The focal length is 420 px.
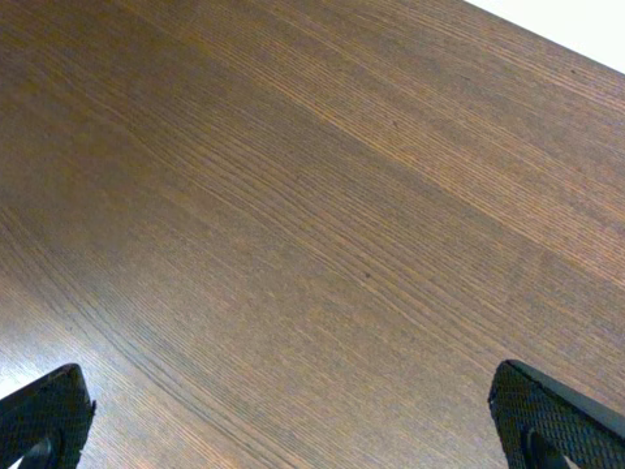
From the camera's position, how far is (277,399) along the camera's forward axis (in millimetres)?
343

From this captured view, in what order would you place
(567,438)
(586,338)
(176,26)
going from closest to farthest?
(567,438) < (586,338) < (176,26)

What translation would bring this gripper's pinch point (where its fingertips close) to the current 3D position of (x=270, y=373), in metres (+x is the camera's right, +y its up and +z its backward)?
(-0.030, -0.080, -0.251)

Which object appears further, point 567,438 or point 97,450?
point 97,450

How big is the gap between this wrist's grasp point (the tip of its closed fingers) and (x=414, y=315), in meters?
0.259

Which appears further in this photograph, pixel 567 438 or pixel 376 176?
pixel 376 176

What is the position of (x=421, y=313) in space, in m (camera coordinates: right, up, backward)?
(0.085, -0.062, -0.337)

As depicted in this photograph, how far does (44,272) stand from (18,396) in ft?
1.204

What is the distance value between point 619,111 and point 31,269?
523 mm

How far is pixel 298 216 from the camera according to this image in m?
0.359

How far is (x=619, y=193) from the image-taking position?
1.083ft

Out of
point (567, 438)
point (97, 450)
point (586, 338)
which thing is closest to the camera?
point (567, 438)

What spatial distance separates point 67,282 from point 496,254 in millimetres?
374

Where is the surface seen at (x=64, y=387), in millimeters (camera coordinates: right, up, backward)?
(-51, -31, -83)

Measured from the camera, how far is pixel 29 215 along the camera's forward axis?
0.393m

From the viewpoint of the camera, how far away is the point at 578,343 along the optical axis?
12.62 inches

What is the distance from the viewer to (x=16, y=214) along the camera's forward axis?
39.5 centimetres

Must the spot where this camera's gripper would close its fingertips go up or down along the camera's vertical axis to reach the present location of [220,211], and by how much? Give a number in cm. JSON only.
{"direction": "up", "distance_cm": 5.4}

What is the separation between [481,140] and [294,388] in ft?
0.827

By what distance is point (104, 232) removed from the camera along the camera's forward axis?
1.247 ft

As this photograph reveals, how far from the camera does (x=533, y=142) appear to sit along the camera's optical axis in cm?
34.3

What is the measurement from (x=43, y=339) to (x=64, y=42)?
0.959 feet

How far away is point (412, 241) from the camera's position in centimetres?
34.5

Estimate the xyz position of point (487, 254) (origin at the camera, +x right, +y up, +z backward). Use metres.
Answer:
(0.137, -0.016, -0.337)

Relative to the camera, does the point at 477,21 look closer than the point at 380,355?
No

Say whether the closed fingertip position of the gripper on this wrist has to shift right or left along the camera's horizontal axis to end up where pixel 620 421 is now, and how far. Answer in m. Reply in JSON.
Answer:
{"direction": "right", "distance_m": 0.053}
